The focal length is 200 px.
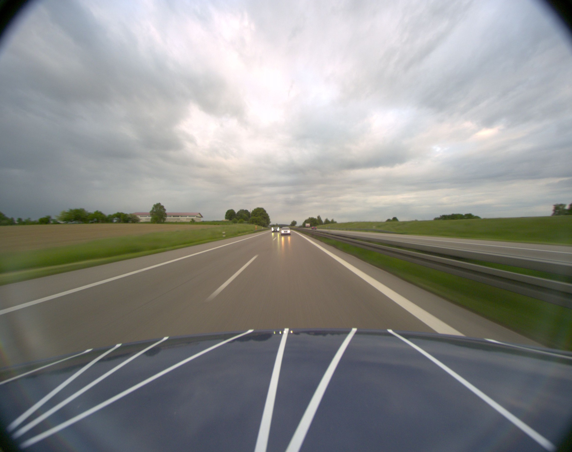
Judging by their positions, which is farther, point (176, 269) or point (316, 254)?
point (316, 254)

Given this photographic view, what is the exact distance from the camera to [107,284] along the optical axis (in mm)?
6309

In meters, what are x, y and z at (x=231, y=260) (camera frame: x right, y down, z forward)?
(-2.73, 1.62, 9.90)

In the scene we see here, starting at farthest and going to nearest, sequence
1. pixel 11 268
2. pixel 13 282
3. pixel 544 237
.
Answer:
pixel 544 237 → pixel 11 268 → pixel 13 282

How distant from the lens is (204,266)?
28.7ft

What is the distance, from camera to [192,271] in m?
7.79

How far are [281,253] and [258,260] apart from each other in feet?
7.72

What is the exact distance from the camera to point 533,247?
1402cm

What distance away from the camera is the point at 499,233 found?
2166 cm

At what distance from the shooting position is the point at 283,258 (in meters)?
10.4

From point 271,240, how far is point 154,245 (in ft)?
36.2

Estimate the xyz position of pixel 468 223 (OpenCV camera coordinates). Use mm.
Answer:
(26960, -659, 29893)

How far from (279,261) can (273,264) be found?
0.61 metres

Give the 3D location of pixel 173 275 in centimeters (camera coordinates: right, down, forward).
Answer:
(-419, 172, 739)

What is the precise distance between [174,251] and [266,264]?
30.4 ft

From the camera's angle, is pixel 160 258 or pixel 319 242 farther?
pixel 319 242

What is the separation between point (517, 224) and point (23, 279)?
3925 centimetres

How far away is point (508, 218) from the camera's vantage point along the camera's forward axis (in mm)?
26439

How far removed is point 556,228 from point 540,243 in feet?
19.7

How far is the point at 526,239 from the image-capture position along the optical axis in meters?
17.8

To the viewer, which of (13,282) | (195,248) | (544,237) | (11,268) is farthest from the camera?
(544,237)

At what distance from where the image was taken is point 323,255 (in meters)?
10.8

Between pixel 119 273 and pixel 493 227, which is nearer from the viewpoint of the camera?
pixel 119 273
